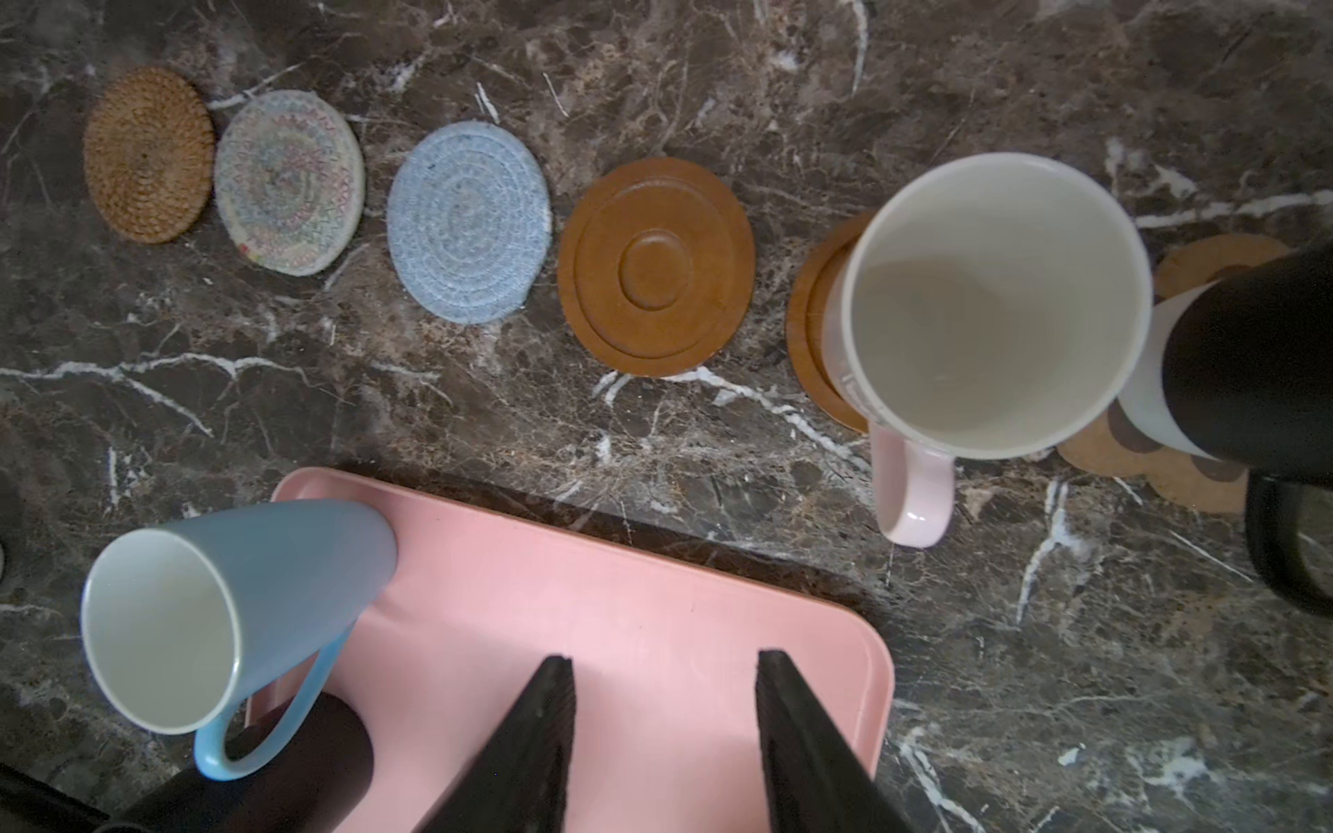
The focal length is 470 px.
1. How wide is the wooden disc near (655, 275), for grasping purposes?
10.7 cm.
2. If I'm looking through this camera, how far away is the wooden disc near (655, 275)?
25.5 cm.
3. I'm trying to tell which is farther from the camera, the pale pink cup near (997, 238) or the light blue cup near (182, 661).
The light blue cup.
